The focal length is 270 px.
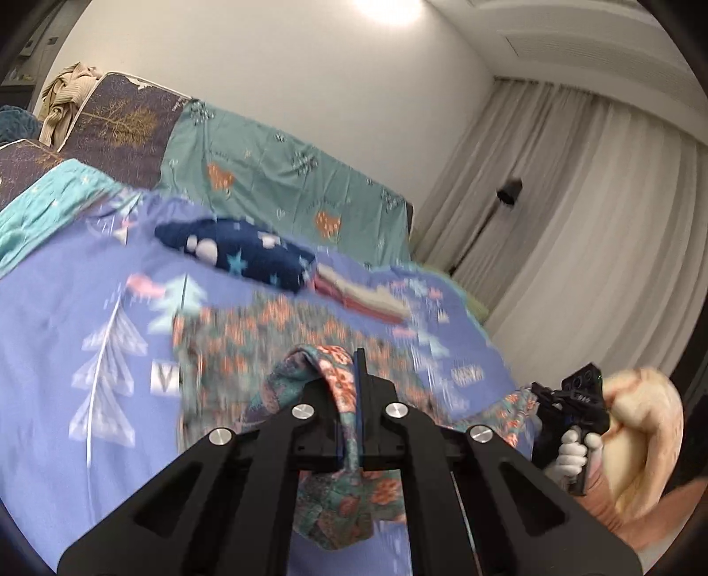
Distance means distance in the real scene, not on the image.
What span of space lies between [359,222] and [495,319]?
3.027 feet

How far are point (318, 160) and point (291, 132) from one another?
0.763 feet

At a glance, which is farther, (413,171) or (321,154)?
(413,171)

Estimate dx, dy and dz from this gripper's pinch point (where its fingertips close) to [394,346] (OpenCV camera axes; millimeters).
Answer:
(95, 91, 451)

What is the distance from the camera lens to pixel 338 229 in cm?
137.0

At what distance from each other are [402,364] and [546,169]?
1.530 m

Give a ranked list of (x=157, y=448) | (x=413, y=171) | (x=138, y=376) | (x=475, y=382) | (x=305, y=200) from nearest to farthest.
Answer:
(x=157, y=448)
(x=138, y=376)
(x=475, y=382)
(x=305, y=200)
(x=413, y=171)

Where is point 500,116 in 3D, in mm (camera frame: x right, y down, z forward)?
(1101, -1266, 1481)

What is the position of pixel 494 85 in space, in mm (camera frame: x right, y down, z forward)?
(1181, -1668, 1537)

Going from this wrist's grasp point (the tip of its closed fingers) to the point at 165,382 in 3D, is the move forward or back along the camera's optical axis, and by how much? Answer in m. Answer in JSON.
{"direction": "forward", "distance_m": 0.095}

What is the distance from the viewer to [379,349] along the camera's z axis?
1.755ft

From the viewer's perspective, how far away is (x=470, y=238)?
1.586m

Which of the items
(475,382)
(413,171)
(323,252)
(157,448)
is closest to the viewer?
(157,448)

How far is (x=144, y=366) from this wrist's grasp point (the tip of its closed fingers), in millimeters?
248

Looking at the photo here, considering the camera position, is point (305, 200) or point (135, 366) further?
point (305, 200)

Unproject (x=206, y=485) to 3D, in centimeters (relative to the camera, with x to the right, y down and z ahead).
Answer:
(-3.5, 4.7, 4.6)

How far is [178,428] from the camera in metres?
0.187

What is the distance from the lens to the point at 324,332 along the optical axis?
491mm

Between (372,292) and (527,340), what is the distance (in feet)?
3.217

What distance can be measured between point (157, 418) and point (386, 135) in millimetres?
1751

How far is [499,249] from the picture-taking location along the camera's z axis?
1415 mm

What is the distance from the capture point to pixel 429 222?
187.2 cm

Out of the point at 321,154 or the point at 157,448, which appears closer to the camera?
the point at 157,448

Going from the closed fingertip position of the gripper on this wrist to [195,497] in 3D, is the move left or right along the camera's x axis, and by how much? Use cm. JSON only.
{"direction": "left", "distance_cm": 3.6}

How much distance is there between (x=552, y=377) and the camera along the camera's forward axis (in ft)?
3.278

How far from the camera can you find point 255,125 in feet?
3.418

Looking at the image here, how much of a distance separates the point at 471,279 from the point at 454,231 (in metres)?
0.373
